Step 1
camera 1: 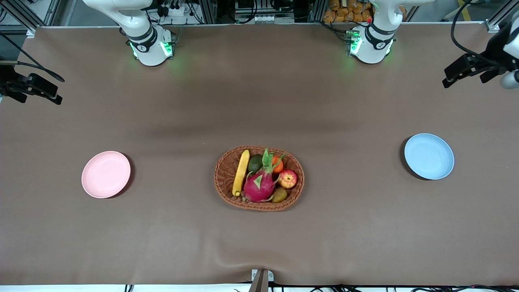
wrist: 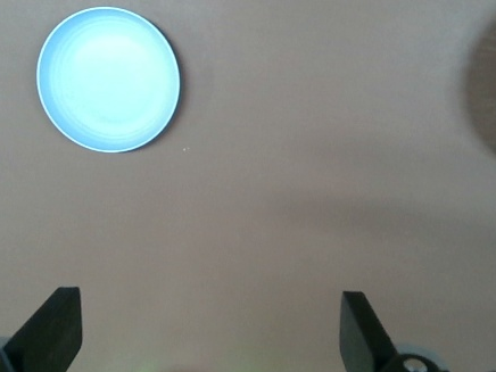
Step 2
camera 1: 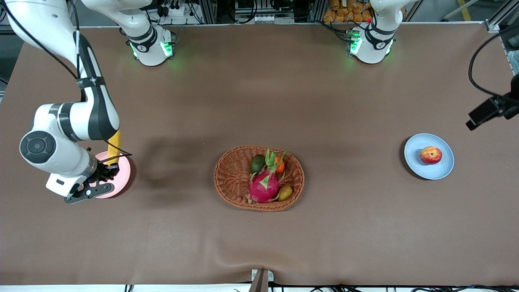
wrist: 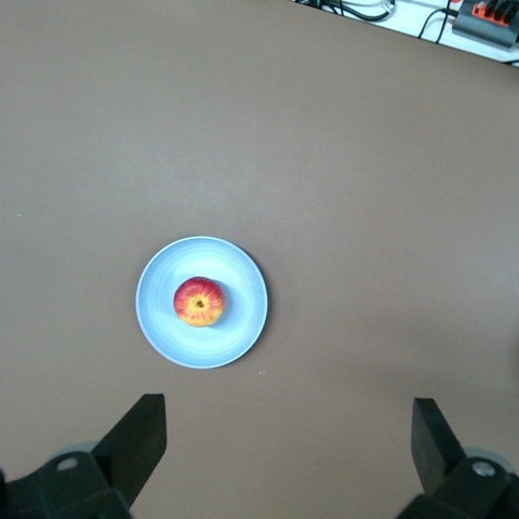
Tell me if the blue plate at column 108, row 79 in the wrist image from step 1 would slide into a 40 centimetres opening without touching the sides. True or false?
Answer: True
